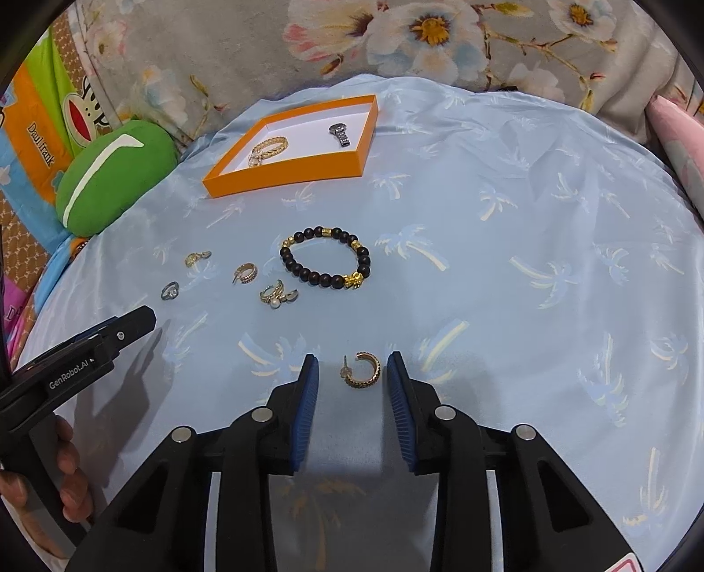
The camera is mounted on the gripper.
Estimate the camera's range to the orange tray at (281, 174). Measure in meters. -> Estimated at 0.274 meters.
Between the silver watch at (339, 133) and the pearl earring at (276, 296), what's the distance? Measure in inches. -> The distance is about 10.5 inches.
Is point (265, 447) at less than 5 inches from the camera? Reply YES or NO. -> YES.
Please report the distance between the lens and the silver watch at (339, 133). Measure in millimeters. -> The camera is 323 millimeters from the silver watch at (339, 133).
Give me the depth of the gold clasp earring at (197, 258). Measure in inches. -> About 8.8 inches.
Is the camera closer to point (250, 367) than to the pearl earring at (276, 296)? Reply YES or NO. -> YES.
